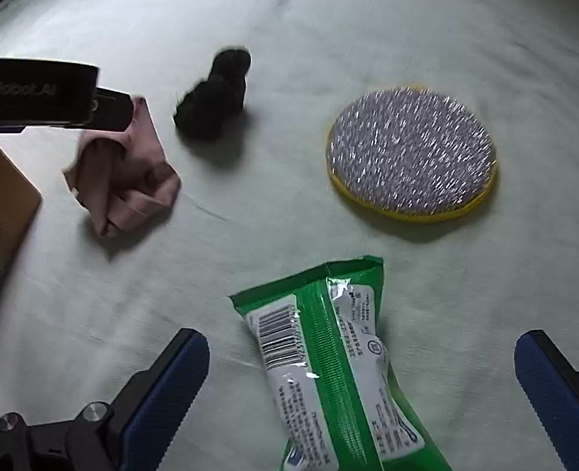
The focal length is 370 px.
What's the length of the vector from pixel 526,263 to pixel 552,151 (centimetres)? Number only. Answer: 9.1
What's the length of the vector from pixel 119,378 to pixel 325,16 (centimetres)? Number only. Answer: 33.5
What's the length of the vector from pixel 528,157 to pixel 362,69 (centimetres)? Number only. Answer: 14.0
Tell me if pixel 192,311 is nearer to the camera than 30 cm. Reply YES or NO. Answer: YES
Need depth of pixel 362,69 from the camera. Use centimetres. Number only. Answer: 25.4
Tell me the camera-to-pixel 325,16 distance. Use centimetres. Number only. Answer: 30.3
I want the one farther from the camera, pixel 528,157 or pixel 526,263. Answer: pixel 528,157
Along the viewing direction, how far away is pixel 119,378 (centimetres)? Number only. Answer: 17.2
